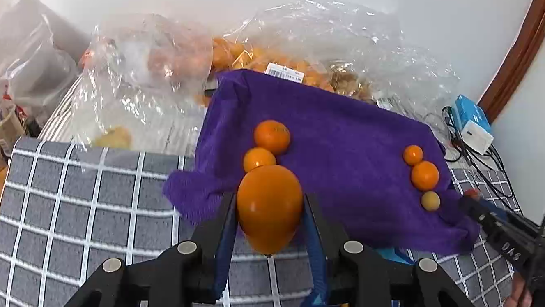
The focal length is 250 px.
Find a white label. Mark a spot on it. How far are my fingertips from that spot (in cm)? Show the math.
Where the fingertips would meet: at (268, 200), depth: about 13.1 cm
White label: at (274, 69), depth: about 37.1 cm
Forward = object depth - fingertip depth = 37.1 - 13.1 = 24.0 cm
Right of the fingertips: about 0.8 cm
Down from the fingertips: about -13.2 cm
Total distance = sqrt(forward^2 + right^2 + down^2) = sqrt(24.0^2 + 0.8^2 + (-13.2)^2) = 27.4 cm
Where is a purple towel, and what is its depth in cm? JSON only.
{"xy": [345, 154], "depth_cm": 32.0}
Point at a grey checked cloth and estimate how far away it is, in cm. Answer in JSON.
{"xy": [71, 212], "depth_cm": 17.6}
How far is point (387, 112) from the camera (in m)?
0.37
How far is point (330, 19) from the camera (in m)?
0.35
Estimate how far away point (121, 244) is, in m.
0.18
